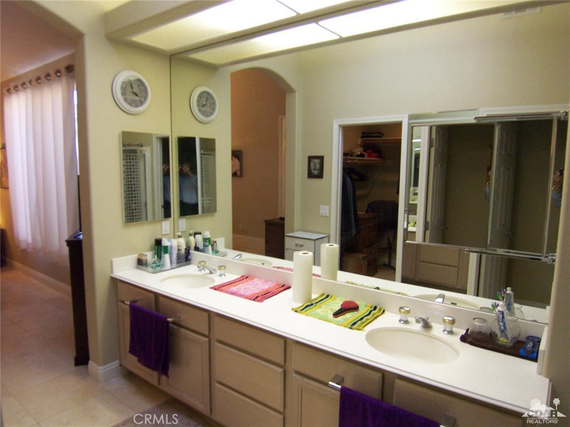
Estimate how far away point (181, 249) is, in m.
2.999
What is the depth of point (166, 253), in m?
2.877
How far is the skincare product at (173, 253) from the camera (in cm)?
297.2
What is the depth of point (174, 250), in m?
2.950
